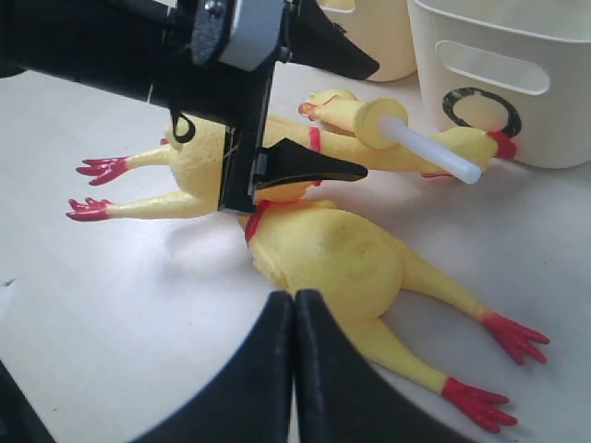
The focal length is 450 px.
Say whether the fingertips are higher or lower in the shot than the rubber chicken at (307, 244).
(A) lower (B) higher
(A) lower
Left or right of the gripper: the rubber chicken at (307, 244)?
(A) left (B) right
(B) right
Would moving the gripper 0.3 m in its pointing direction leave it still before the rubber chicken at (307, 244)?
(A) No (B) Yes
(A) No
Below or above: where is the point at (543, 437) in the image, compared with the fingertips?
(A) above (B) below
(B) below
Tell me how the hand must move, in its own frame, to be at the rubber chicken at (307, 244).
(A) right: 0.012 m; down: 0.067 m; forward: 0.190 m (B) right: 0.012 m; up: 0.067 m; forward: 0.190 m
(A) right: 0.012 m; down: 0.067 m; forward: 0.190 m
